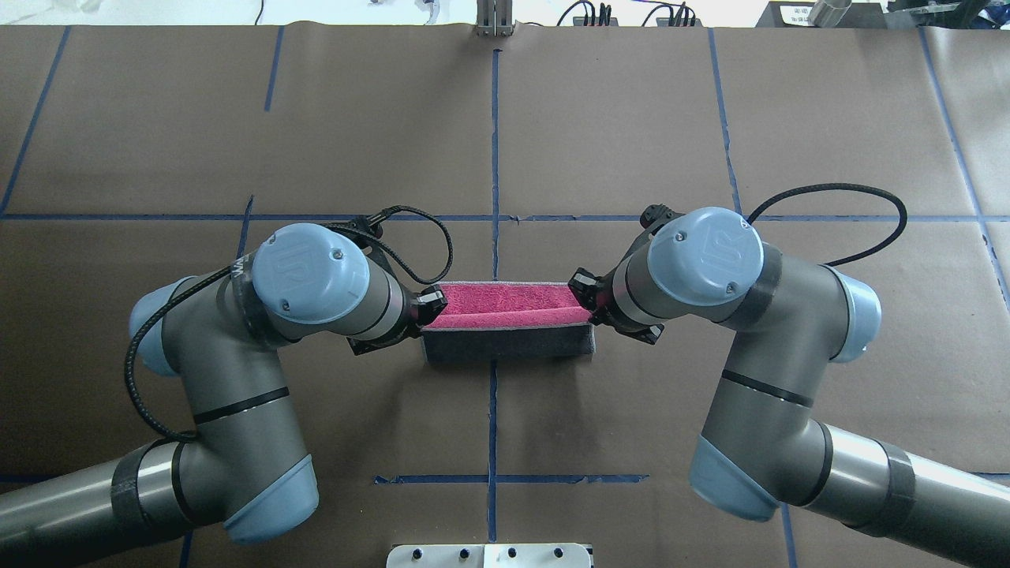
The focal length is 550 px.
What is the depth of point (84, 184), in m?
0.906
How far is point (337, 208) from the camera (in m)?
0.902
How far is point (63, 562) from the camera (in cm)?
42.7
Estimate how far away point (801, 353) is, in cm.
44.1
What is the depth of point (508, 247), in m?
0.879
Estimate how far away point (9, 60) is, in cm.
99.3
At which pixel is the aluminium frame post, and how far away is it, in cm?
(493, 17), 99.2 cm
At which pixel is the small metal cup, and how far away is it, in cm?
(824, 13), 107.8 cm
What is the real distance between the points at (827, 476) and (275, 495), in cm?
43.6
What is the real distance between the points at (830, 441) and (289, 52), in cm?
102.3
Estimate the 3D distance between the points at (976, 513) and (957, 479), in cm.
2.6
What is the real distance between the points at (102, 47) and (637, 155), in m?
0.994
